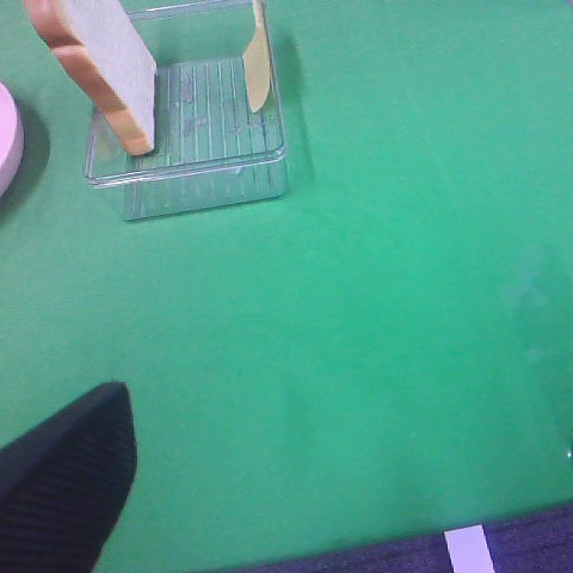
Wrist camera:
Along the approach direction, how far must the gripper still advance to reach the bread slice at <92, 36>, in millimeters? 325
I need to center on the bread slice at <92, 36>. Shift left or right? left
